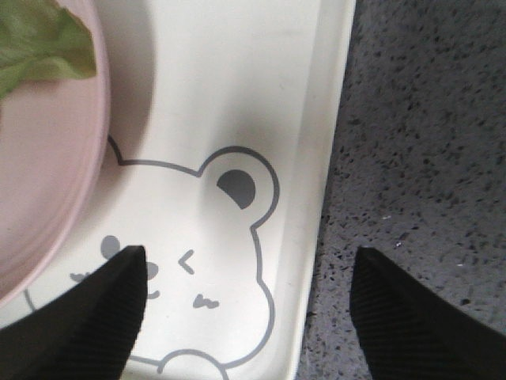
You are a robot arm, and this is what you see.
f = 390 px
Q: Which way, and how far, should the hand shift sideways to be centered on the tray?
A: left 1.1 cm
Q: Which way, and how far, should the hand shift sideways to be centered on the plate near (53,122)?
(A) right 8.6 cm
(B) left 8.6 cm
A: (B) left 8.6 cm
Q: Which way, and how far, should the hand shift sideways to be centered on the leaf?
(A) left 8.2 cm
(B) right 8.2 cm
A: (A) left 8.2 cm
Q: Along the direction of approach, how far does the plate near (53,122) lie ahead of the tips?
(A) 30.9 cm
(B) 14.4 cm
(C) 6.7 cm
A: (C) 6.7 cm
Q: How far must I push the gripper forward so the fingertips line up with the leaf?
(A) 36.2 cm
(B) 11.5 cm
(C) 20.4 cm
(D) 6.5 cm
A: (D) 6.5 cm
